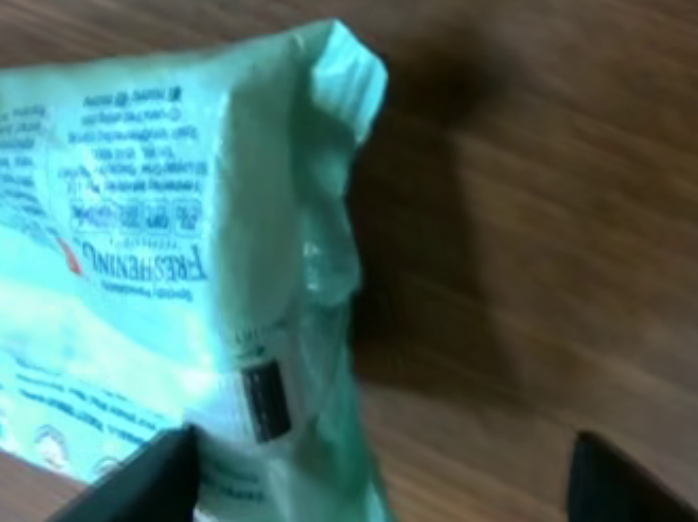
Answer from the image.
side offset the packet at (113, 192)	left: 0.031m
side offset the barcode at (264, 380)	left: 0.014m
